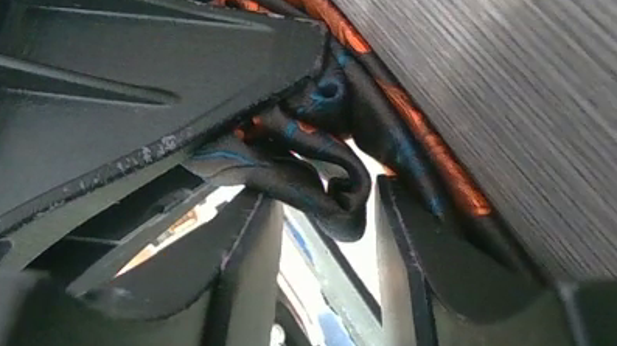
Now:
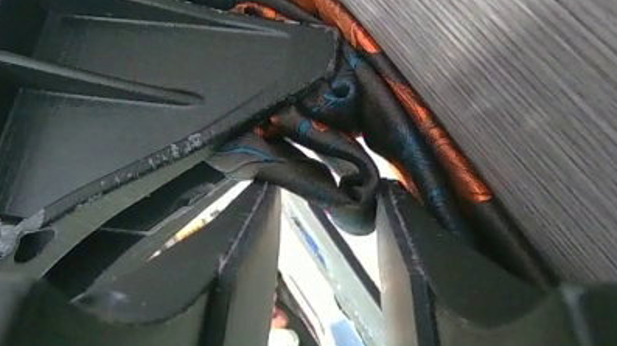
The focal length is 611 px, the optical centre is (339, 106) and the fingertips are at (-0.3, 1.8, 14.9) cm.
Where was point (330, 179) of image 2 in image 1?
[318, 185]
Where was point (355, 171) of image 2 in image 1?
[344, 175]
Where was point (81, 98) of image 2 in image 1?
[45, 96]
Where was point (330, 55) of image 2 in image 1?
[317, 51]
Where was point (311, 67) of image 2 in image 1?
[296, 64]
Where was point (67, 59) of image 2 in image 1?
[31, 54]
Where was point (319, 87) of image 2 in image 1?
[305, 86]
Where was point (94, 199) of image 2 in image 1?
[55, 207]
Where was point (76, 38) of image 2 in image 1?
[41, 30]
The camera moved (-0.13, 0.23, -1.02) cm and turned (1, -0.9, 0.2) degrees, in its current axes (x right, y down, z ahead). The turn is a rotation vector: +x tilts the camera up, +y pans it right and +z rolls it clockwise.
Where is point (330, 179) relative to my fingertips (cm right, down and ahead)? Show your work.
In image 1: (318, 185)
Lens distortion: small
Without the rotation = (318, 185) rotated by (-1, 0.9, -0.2) degrees = (328, 196)
Parallax in y = 196 - 179 = 17 px
Pixels from centre = 196 - 106 = 90 px
Depth = (focal length × move down - pixels from centre × move ahead) / parallax = (611 × 0.23 - 90 × (-1.02)) / 17 = (140.53 - (-91.8)) / 17 = 232.33 / 17 = 13.7 cm
Right of the camera = (x - centre x) × depth / focal length = (330 - 339) × 13.7 / 611 = -0.2 cm
Down from the camera = (y - centre y) × depth / focal length = (179 - 106) × 13.7 / 611 = 1.6 cm
Offset = (right, down, depth) - fingertips = (-0.2, 1.6, 13.7) - (-0.3, 1.8, 14.9) = (0.1, -0.2, -1.2) cm
Between the fingers? maybe
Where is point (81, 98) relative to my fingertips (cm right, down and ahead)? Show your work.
In image 1: (45, 96)
Lens distortion: small
Without the rotation = (45, 96) rotated by (-1, 0.9, -0.2) degrees = (57, 108)
Parallax in x = 57 - 81 = -24 px
Pixels from centre = 57 - 339 = -282 px
Depth = (focal length × move right - pixels from centre × move ahead) / parallax = (611 × (-0.13) - (-282) × (-1.02)) / (-24) = (-79.43 - 287.64) / (-24) = -367.07 / (-24) = 15.3 cm
Right of the camera = (x - centre x) × depth / focal length = (81 - 339) × 15.3 / 611 = -6.5 cm
Down from the camera = (y - centre y) × depth / focal length = (98 - 106) × 15.3 / 611 = -0.2 cm
Offset = (right, down, depth) - fingertips = (-6.5, -0.2, 15.3) - (-0.3, 1.8, 14.9) = (-6.2, -2.0, 0.4) cm
Between the fingers? no
